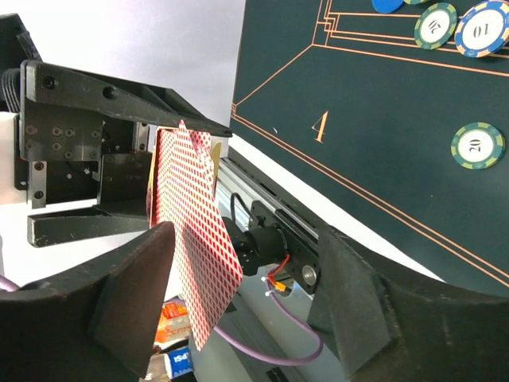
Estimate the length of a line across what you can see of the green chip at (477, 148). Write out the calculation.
True size ~ 3.9 cm
Edges: (477, 122), (477, 169)
Apparent size = 169 - 122 = 47 px
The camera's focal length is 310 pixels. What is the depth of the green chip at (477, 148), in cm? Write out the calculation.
Distance = focal length * true size / apparent size = 310 * 3.9 / 47 = 25.7 cm
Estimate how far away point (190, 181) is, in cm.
14.3
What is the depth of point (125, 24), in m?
0.535
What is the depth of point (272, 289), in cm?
58.1
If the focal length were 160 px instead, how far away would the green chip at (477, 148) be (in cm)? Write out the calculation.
Distance = focal length * true size / apparent size = 160 * 3.9 / 47 = 13.3 cm
